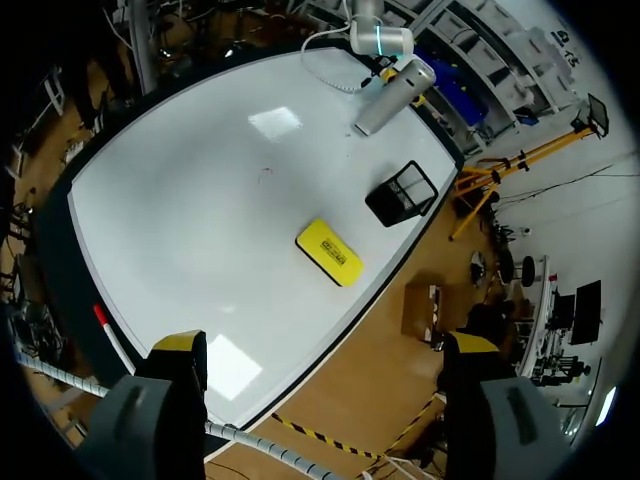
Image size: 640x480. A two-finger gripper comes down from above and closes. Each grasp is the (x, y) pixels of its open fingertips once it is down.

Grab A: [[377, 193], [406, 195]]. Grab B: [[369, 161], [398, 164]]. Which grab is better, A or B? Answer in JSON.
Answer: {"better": "A", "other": "finger_hits_object"}

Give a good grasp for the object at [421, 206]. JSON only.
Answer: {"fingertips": [[383, 179], [412, 219]]}

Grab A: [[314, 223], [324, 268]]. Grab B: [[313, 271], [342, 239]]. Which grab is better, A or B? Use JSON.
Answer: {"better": "B", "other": "too_narrow"}

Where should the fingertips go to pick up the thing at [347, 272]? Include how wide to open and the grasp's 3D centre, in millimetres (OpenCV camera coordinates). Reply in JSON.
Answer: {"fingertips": [[307, 272], [348, 240]], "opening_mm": 89, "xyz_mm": [6, 18, 335]}

